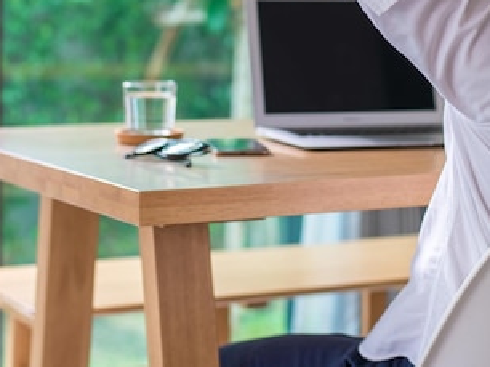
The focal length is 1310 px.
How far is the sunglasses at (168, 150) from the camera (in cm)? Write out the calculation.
Opposite edges: (134, 147), (212, 152)
Physical span across the view ≈ 10.9 cm
Span in the image = √((212 − 134)² + (152 − 147)²) = 78 px
Depth = focal length × physical span ÷ span in the image = 1310 × 10.9 ÷ 78 = 183.1 cm
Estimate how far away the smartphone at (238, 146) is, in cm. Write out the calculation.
Opposite edges: (210, 146), (266, 146)
Physical span across the view ≈ 8.4 cm
Span in the image = 266 − 210 = 56 px
Depth = focal length × physical span ÷ span in the image = 1310 × 8.4 ÷ 56 = 196.5 cm
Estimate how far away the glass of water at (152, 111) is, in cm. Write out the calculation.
Opposite edges: (150, 80), (150, 135)
Physical span across the view ≈ 8.9 cm
Span in the image = 135 − 80 = 55 px
Depth = focal length × physical span ÷ span in the image = 1310 × 8.9 ÷ 55 = 212.0 cm
